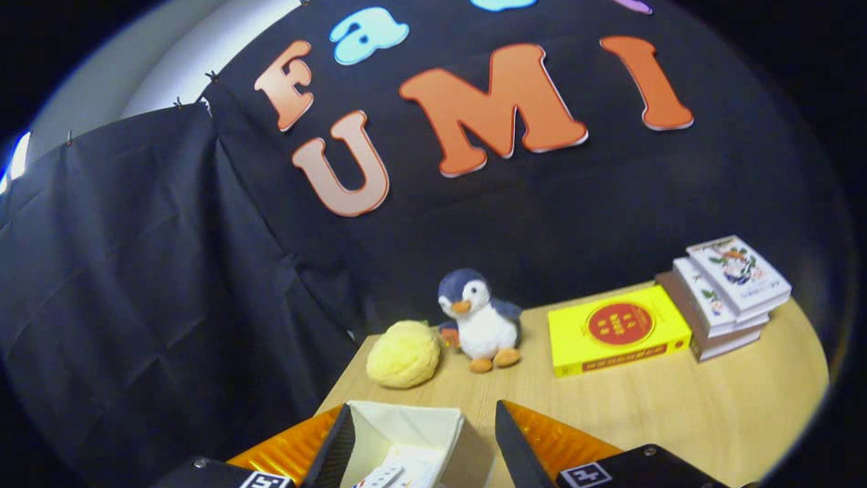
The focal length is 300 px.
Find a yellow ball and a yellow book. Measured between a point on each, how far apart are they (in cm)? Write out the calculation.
Yellow ball: pixel (404, 354), depth ≈ 57.4 cm
Yellow book: pixel (616, 330), depth ≈ 44.5 cm
Offset in the image plane ≈ 38.7 cm
Depth offset = 57.4 − 44.5 = 12.9 cm
Total distance = √(offset in the image plane² + depth offset²) = √(38.7² + 12.9²) = 40.8 cm
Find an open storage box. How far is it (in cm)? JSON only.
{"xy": [445, 466], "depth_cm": 24.5}
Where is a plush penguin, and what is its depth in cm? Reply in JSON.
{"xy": [481, 320], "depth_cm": 54.2}
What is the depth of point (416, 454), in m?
0.399
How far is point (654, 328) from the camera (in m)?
0.396
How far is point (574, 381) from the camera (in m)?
0.435
